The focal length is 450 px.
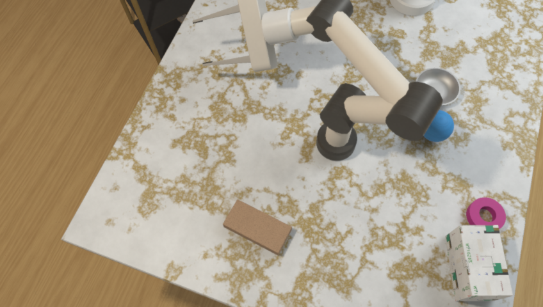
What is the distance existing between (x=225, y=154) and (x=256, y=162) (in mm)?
69

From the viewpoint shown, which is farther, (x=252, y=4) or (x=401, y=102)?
(x=252, y=4)

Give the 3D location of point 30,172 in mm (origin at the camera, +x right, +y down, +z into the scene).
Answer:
(-878, 69, 1655)

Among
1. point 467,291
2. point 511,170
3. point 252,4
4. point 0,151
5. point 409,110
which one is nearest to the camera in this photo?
point 409,110

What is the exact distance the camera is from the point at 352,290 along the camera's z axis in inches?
33.44

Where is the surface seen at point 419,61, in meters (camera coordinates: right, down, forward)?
(0.343, -0.213, 1.056)

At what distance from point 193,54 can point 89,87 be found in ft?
2.94

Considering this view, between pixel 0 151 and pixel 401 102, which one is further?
pixel 0 151

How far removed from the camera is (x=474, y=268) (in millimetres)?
782

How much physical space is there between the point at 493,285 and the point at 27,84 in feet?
5.82

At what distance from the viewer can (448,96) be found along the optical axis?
100.8 centimetres

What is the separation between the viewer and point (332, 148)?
3.058 feet

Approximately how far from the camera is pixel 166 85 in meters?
1.05

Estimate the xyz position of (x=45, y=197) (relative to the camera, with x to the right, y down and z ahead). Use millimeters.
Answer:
(-801, 156, 1614)

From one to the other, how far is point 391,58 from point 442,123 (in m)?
0.23

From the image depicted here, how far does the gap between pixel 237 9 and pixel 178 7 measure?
835mm

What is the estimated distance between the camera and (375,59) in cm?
75.5

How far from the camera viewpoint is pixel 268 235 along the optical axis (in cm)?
87.2

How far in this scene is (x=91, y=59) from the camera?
185.4 centimetres

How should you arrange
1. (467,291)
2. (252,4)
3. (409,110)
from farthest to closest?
1. (252,4)
2. (467,291)
3. (409,110)

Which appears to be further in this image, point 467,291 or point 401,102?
point 467,291

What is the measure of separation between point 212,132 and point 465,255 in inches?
21.84

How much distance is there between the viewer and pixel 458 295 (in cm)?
82.4
